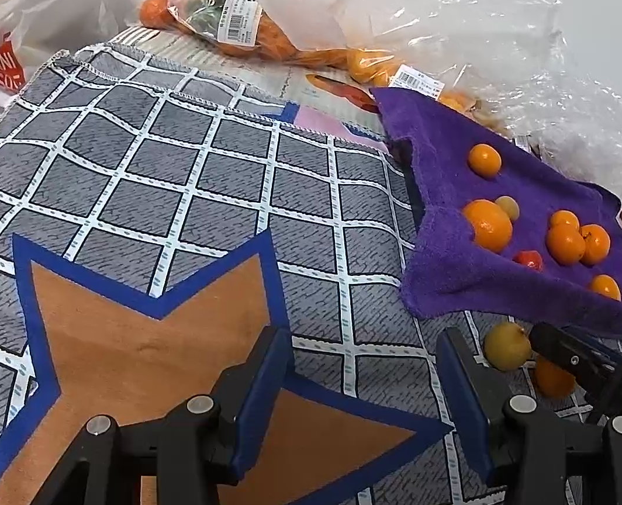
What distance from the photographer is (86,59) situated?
0.203 metres

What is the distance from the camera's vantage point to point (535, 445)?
0.054m

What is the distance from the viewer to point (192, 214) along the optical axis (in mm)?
172

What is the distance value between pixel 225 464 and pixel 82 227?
12.7 centimetres

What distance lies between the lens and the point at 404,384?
149 millimetres

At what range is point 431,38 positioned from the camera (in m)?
0.342

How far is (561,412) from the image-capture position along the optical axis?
16.7 cm

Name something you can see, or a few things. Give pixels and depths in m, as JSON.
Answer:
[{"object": "brown star", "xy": [145, 350], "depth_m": 0.120}]

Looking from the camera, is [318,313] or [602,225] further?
[602,225]

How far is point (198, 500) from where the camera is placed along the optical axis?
51 millimetres

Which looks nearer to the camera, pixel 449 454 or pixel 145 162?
pixel 449 454

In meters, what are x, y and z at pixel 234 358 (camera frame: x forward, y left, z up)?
(0.132, 0.030, -0.040)

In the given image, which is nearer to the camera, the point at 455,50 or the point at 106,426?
the point at 106,426

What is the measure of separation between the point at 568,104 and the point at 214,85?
1.358 feet

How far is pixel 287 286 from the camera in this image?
164mm

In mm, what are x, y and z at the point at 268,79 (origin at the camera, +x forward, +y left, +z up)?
(290, 42, 151)

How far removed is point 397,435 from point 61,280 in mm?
149

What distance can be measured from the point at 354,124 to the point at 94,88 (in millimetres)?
213
